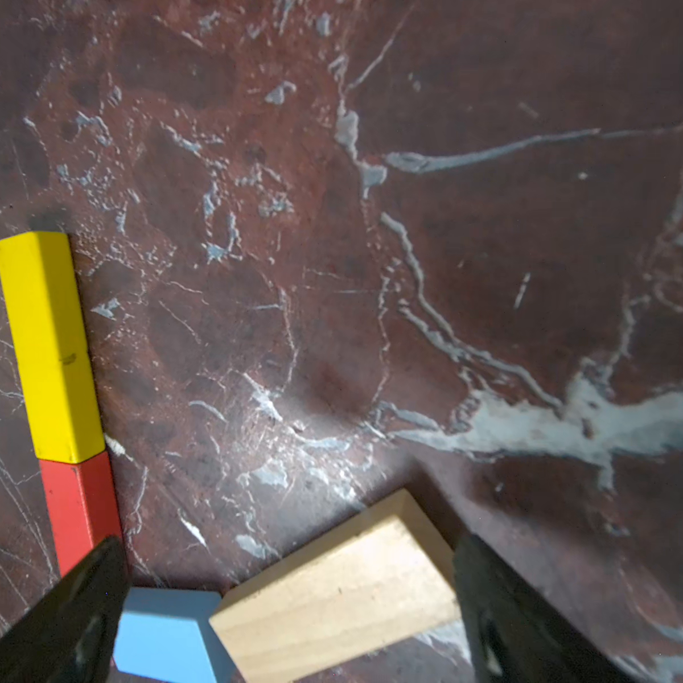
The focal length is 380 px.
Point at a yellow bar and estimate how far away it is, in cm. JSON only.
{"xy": [32, 254], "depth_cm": 15.3}
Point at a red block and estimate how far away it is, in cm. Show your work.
Location: (82, 503)
Edge pixels: (49, 517), (117, 505)
Apparent size = sqrt((117 - 49)^2 + (517 - 505)^2) = 69 px
Real size ≈ 3.2 cm
Depth = focal length * real size / apparent size = 380 * 3.2 / 69 = 17.6 cm
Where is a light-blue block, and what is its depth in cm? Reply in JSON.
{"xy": [169, 646], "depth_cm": 15.4}
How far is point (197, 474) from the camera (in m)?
0.153
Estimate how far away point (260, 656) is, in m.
0.134
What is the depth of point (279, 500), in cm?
13.8
